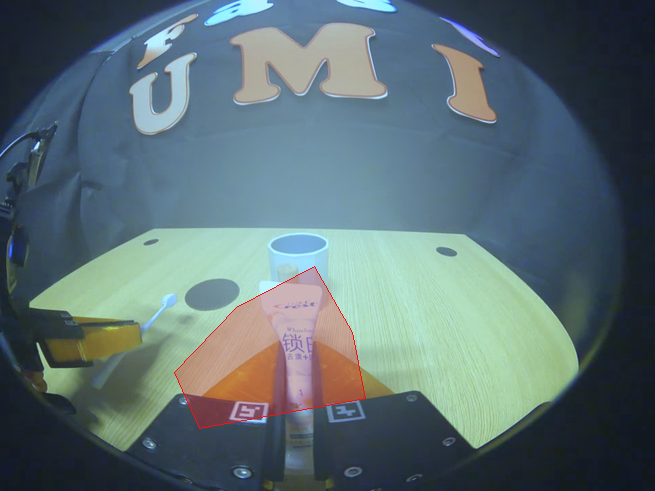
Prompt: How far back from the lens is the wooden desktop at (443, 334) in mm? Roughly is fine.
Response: About 257 millimetres

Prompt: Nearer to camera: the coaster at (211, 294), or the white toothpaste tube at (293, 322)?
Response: The white toothpaste tube

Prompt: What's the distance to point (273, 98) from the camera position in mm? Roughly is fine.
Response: About 434 millimetres

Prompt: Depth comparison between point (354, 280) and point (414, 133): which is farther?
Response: Point (414, 133)

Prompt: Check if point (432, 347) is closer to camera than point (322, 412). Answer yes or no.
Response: No

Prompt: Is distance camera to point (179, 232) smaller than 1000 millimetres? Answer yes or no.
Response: Yes

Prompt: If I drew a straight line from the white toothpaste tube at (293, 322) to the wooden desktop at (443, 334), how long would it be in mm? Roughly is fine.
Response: About 233 millimetres

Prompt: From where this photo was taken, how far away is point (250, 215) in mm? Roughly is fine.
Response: About 634 millimetres

